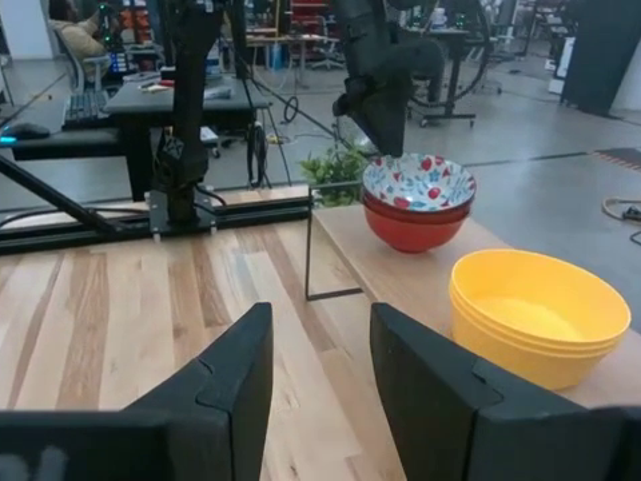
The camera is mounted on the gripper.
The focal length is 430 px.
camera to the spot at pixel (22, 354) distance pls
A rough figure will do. 52 centimeters
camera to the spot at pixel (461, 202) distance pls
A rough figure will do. 47 centimeters
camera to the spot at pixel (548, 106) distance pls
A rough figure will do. 577 centimeters
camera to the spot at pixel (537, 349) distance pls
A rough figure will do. 29 centimeters
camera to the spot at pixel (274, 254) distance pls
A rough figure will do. 77 centimeters
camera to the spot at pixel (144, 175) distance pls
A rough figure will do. 123 centimeters
